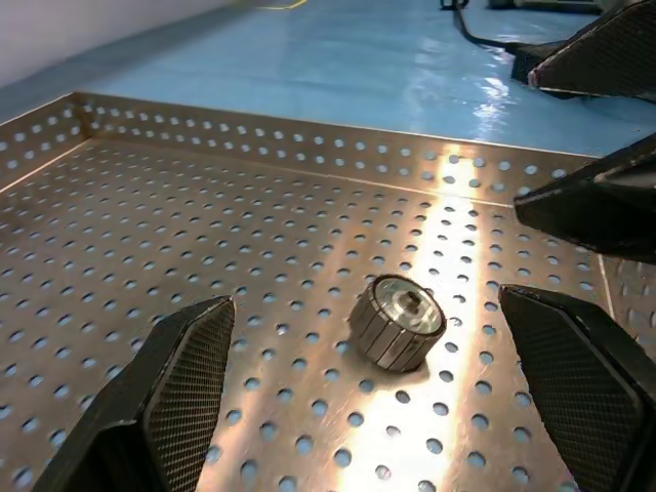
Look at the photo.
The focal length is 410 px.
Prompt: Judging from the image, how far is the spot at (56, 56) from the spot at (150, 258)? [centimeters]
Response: about 43.8 cm

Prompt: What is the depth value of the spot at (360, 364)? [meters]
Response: about 0.185 m

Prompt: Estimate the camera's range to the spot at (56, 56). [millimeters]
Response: about 505 mm

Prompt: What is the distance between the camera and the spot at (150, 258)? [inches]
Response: about 9.4 in

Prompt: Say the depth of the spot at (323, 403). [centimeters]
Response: about 17.2 cm

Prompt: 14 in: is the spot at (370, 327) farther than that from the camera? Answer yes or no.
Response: no

